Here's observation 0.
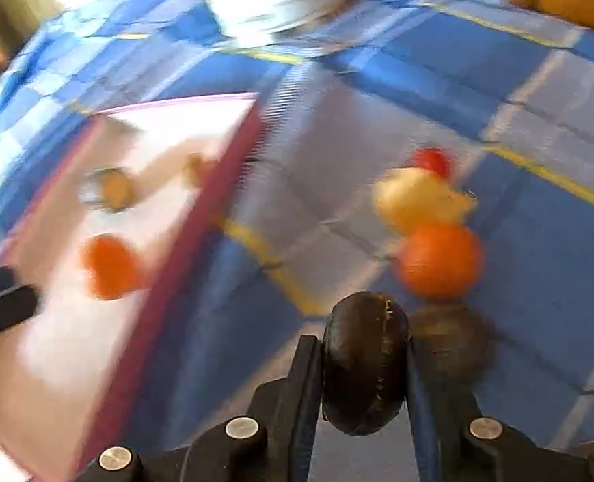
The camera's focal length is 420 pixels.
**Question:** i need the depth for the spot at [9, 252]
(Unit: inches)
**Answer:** Roughly 12.0 in.

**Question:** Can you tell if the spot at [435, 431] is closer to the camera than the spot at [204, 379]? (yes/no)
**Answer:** Yes

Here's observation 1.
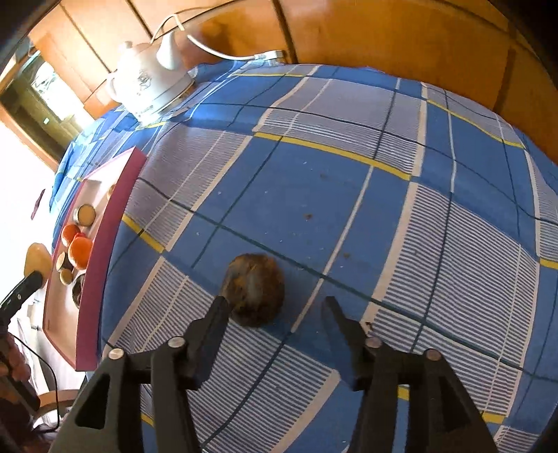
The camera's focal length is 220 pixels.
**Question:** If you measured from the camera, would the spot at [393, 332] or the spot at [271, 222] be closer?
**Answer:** Looks like the spot at [393, 332].

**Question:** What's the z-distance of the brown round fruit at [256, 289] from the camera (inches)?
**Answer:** Around 4.6 in.

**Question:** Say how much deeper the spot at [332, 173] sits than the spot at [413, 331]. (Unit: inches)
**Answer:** Approximately 2.5 in.

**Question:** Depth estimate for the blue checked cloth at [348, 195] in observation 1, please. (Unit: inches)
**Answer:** Depth: 6.3 in.

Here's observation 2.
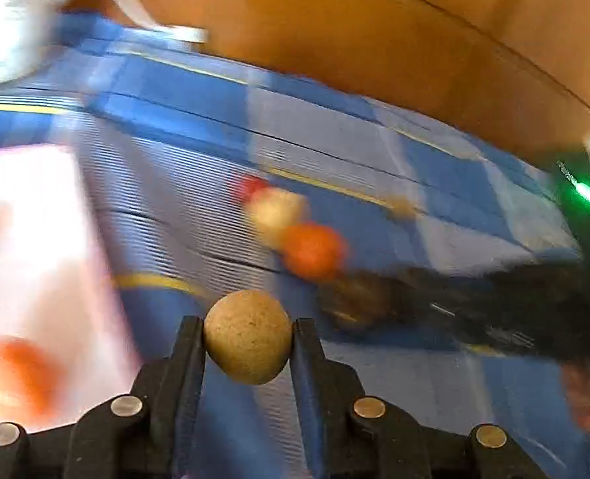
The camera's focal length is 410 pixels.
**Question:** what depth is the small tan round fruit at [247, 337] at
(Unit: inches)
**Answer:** The camera is 4.2 in from the small tan round fruit at [247, 337].

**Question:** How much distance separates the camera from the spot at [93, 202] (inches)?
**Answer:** I'd say 9.3 in.

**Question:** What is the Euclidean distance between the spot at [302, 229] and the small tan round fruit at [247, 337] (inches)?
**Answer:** Best guess: 6.8 in.

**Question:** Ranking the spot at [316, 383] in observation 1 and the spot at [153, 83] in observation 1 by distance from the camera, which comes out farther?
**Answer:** The spot at [153, 83] in observation 1 is further away.

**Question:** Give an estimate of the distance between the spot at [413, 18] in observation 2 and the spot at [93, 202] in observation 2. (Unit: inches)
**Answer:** My estimate is 19.0 in.

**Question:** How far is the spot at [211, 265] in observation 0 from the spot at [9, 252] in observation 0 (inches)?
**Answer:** The distance is about 8.4 in.

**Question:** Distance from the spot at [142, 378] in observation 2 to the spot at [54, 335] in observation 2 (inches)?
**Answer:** Approximately 5.3 in.

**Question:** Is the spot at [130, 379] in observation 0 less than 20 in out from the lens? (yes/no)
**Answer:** Yes

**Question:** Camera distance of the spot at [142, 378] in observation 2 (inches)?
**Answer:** It's about 3.4 in away.

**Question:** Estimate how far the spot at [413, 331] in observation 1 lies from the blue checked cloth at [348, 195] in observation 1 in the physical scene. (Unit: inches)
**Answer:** Looks like 4.4 in.

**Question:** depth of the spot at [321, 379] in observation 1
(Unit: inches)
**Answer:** 4.5 in or so.

